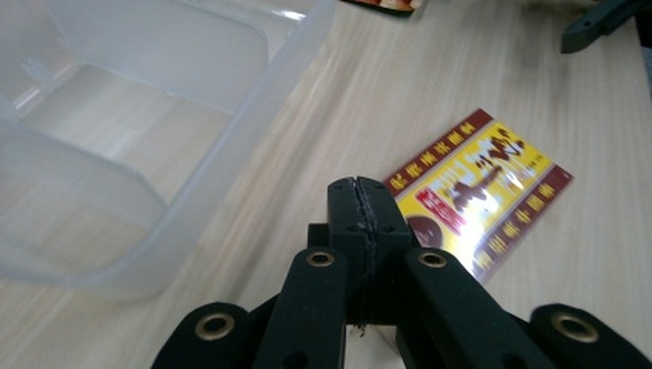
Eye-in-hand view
**Question:** Please determine how far apart pixel (446, 236) and pixel (60, 65) are. (Unit: inches)
**Answer:** 9.3

**Question:** distance from pixel (634, 223) to pixel (375, 169) in inches?
**Answer:** 5.6

**Question:** Who's farther from the camera here, pixel (375, 169) or pixel (446, 236)?
**Answer:** pixel (375, 169)

**Question:** I'm wondering how far pixel (328, 148) is from pixel (585, 229). (Unit: inches)
**Answer:** 5.6

**Question:** Out of pixel (557, 280) and pixel (60, 65), which one is the farther away?
**Answer:** pixel (60, 65)

**Question:** From the camera, how far is pixel (634, 223) in inches?
**Answer:** 7.0

